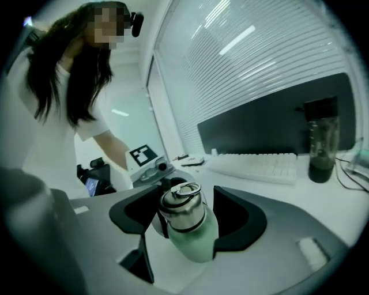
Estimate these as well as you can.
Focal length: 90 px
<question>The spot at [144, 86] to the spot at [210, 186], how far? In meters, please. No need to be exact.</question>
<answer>Estimated: 2.22 m.</answer>
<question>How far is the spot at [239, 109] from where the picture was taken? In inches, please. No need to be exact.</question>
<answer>Roughly 13 in.</answer>
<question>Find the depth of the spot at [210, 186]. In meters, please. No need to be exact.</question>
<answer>It's about 0.29 m away.</answer>
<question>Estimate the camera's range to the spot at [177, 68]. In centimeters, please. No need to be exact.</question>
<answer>The spot at [177, 68] sits about 64 cm away.</answer>
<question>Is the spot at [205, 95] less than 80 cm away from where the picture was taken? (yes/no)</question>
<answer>Yes.</answer>
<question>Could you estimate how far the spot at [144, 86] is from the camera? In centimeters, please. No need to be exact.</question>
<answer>It's roughly 165 cm from the lens.</answer>
